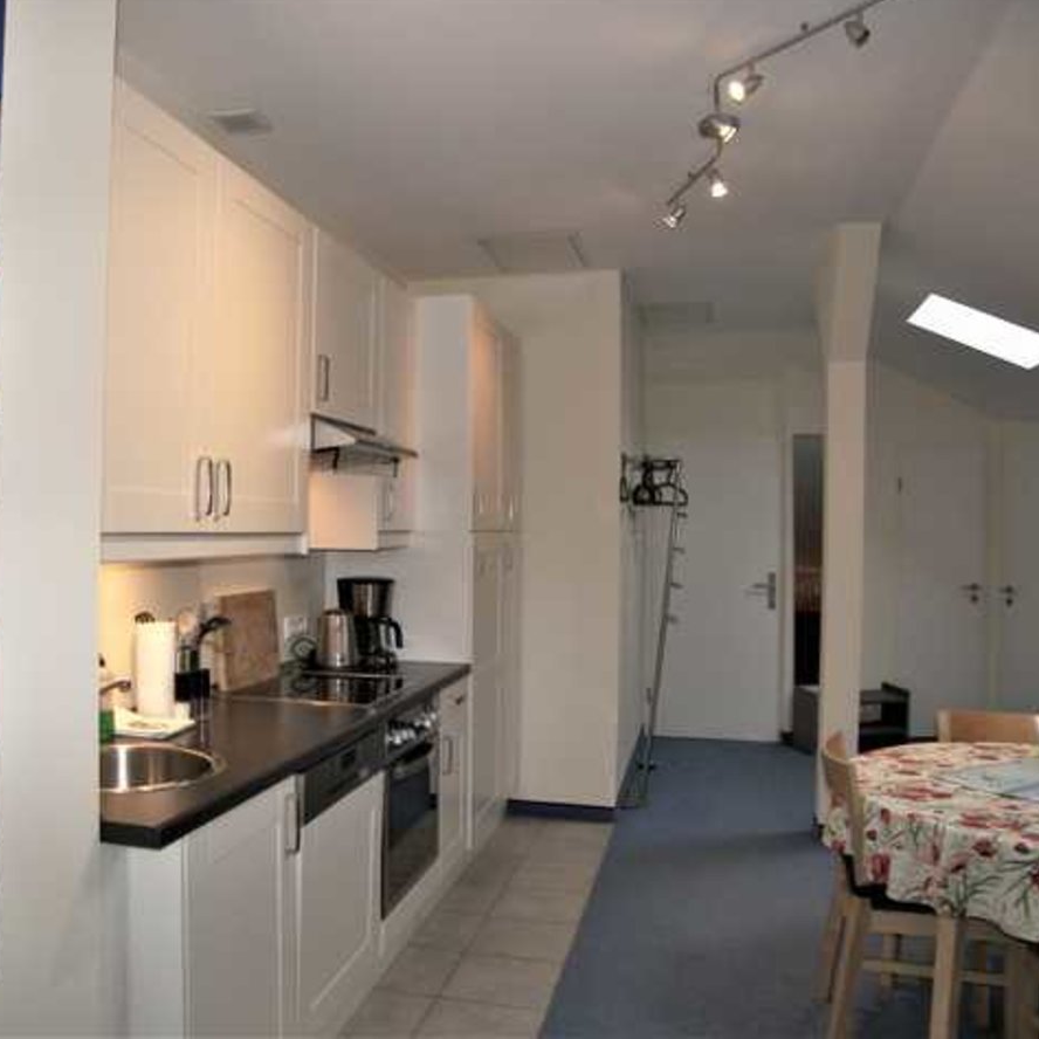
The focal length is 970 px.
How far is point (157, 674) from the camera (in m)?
2.624
